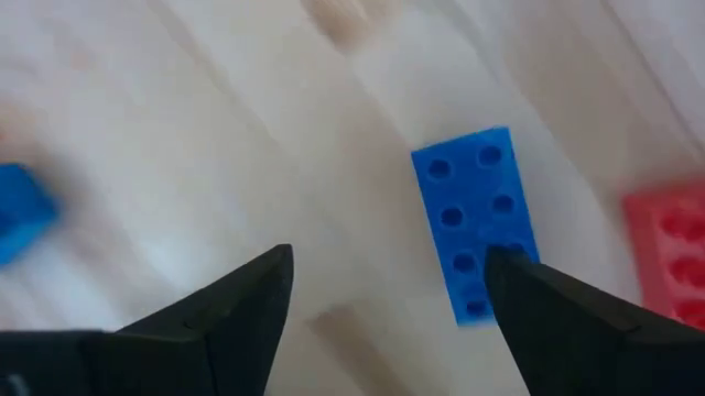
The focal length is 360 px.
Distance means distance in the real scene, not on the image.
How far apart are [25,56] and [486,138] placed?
0.656ft

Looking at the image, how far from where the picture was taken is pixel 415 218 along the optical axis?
0.14m

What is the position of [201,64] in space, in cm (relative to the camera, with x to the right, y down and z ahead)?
(-6.3, -5.5, 14.3)

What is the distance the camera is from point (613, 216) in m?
0.13

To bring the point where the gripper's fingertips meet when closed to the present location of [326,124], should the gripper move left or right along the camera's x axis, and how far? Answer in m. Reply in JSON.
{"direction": "left", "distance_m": 0.023}

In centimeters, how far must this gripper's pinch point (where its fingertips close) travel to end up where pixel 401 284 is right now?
4.6

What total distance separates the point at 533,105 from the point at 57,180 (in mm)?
216

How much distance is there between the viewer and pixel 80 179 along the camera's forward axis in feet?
0.56

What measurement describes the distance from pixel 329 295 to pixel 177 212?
0.262ft

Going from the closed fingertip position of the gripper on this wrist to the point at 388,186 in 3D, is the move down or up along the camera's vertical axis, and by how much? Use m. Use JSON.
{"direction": "up", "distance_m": 0.024}

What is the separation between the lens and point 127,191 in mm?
167

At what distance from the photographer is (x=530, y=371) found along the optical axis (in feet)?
0.27

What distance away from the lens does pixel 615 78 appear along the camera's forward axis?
4.55 inches

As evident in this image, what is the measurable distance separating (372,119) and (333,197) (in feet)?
0.12

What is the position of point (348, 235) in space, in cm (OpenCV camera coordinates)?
(-0.4, 1.5, 15.0)

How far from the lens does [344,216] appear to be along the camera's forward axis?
14.8 cm

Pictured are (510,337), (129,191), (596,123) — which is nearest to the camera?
(510,337)

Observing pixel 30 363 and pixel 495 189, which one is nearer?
pixel 30 363

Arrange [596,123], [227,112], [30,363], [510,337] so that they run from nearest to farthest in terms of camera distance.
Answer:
[30,363]
[510,337]
[596,123]
[227,112]

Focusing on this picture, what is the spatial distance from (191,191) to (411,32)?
4.51 inches

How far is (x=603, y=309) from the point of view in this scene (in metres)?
0.07

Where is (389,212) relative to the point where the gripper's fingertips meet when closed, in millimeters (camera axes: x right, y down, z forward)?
(2, -14, 35)

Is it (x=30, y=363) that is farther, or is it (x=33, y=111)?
(x=33, y=111)

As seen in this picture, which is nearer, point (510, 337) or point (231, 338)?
point (231, 338)

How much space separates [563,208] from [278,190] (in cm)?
11.1

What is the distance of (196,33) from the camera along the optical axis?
0.460 feet

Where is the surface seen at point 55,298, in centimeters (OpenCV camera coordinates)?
(-16.9, 5.5, 19.7)
